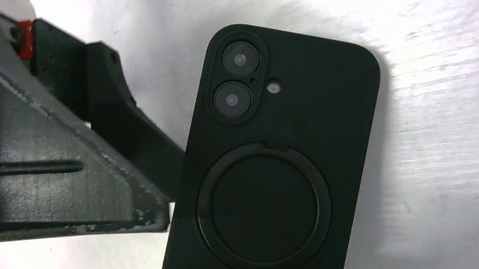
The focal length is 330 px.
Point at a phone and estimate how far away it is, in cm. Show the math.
Pixel: (277, 147)
Edges: (180, 186), (352, 220)
Size in pixels = √((352 - 180)² + (220 - 186)²) = 175 px
True size ≈ 6.6 cm
Distance = focal length · true size / size in pixels = 330 · 6.6 / 175 = 12.4 cm
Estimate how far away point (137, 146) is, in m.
0.164
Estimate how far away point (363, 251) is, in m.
0.175
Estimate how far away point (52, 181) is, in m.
0.103
